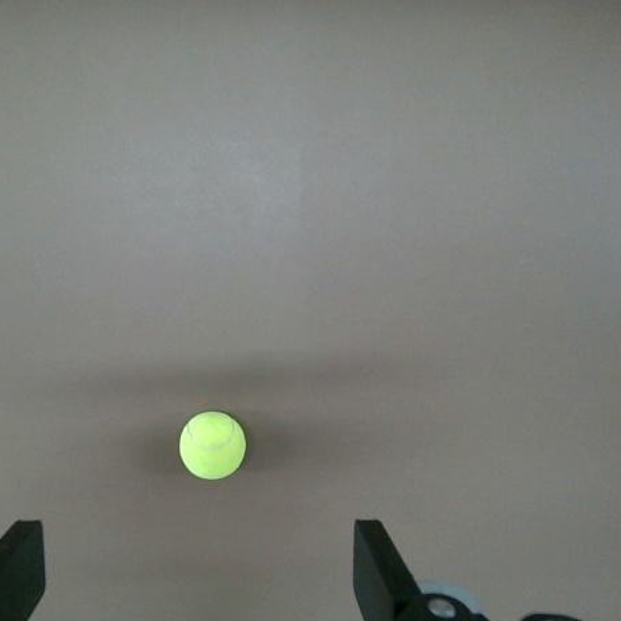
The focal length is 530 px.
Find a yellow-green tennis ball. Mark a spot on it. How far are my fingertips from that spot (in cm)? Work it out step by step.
Where the fingertips would meet: pixel (200, 531), depth ≈ 16.4 cm
Yellow-green tennis ball: pixel (212, 438), depth ≈ 49.5 cm
Ahead = object depth − fingertip depth = 49.5 − 16.4 = 33.1 cm
Right of the fingertips ≈ -1.0 cm
Down from the fingertips ≈ 3.7 cm
Straight-line distance = √(ahead² + right² + down²) = √(33.1² + (-1.0)² + 3.7²) = 33.3 cm
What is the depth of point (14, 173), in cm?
51.9
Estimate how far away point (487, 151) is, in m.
0.509
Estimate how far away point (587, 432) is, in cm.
54.9
